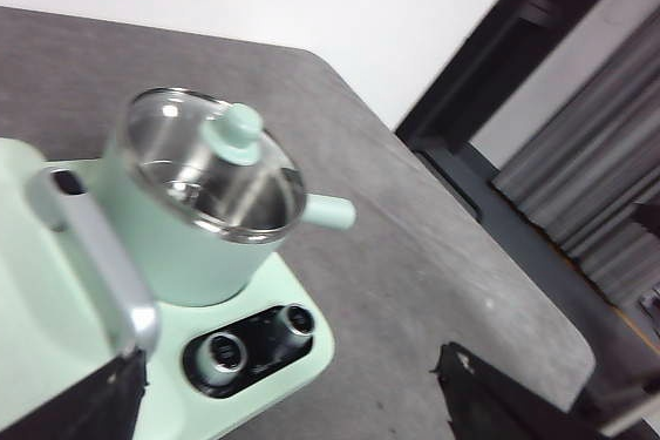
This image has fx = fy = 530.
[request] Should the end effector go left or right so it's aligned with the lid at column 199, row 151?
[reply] left
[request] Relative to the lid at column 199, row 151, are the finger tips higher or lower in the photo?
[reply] lower
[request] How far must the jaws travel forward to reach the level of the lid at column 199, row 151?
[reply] approximately 29.3 cm
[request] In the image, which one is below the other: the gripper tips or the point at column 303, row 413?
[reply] the point at column 303, row 413
